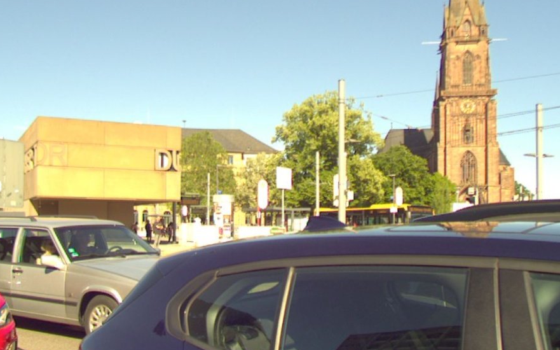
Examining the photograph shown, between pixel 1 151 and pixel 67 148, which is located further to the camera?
pixel 67 148

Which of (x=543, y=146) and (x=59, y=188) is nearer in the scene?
(x=543, y=146)

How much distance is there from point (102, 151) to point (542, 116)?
24.2 m

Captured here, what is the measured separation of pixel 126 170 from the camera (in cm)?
3892

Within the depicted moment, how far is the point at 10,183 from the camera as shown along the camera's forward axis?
14.7 meters

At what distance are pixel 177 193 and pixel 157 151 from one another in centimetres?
289

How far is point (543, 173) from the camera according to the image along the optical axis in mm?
31809

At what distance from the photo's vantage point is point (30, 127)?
38995 millimetres

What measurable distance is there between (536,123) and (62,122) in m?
25.8

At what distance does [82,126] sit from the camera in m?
37.8

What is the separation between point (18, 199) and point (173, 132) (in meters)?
26.0

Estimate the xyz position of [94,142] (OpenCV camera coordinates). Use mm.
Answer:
(-11427, -1932, 38035)

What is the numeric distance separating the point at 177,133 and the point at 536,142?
2078 centimetres

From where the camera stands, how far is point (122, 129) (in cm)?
3901

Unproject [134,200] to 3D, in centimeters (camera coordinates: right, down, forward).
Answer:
(-919, 156, 3906)

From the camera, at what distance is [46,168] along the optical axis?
1441 inches

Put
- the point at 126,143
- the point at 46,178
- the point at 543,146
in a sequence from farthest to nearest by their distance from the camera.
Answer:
the point at 126,143 → the point at 46,178 → the point at 543,146

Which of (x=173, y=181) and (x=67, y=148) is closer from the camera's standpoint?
(x=67, y=148)

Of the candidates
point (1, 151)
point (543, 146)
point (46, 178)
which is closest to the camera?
point (1, 151)

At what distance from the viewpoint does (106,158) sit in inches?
1511

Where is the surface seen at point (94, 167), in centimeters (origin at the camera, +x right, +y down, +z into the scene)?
(-1142, -51, 3796)

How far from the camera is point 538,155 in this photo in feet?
105

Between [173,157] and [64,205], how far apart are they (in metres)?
7.85
